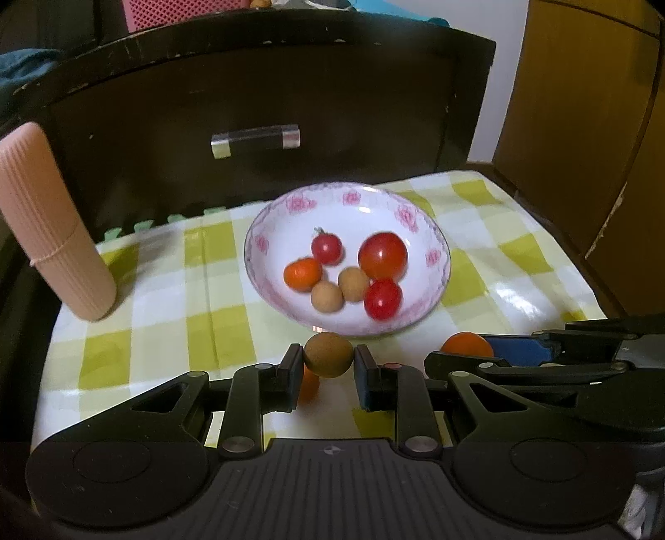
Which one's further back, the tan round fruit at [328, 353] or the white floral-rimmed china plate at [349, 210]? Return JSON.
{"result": "white floral-rimmed china plate"}
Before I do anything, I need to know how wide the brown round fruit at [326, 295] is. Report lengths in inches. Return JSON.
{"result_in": 1.0}
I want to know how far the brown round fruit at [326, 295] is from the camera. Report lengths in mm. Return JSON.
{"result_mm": 243}
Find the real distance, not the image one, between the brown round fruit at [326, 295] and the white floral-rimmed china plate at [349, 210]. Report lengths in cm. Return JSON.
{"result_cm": 12.7}
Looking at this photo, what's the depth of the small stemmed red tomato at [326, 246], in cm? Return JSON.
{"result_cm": 28.0}
